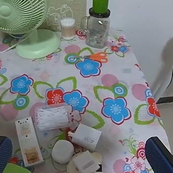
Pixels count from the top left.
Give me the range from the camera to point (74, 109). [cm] Close to 41.9 cm.
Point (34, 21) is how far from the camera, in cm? Around 41.3 cm.
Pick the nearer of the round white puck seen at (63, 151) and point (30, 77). The round white puck seen at (63, 151) is in front.
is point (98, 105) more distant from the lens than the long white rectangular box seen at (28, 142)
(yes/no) yes
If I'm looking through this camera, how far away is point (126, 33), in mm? 722 mm, roughly.
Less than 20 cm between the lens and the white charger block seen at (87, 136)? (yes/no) no
